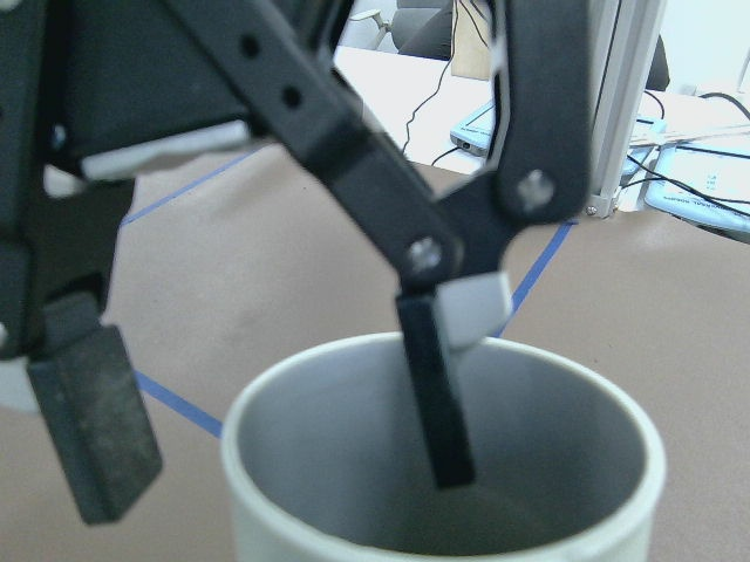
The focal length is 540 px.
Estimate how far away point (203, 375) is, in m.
0.394
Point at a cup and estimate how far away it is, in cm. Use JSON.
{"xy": [324, 453], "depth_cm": 14.5}
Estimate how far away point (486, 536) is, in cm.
15.3
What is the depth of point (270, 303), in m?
0.455
